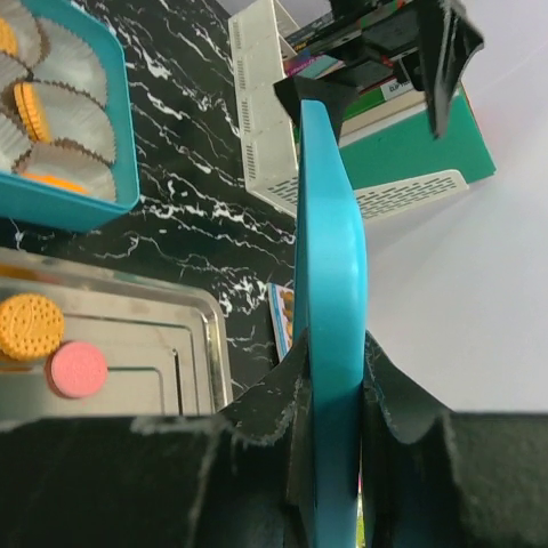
Input: Pushing it away from the image centre, which direction does the tray at (x=159, y=331) go: left or right?
Output: left
Input: Which side should I shove the orange cookie at (x=26, y=324) from, right or left, so it slides out of the frame across the more distant side edge?
Output: left
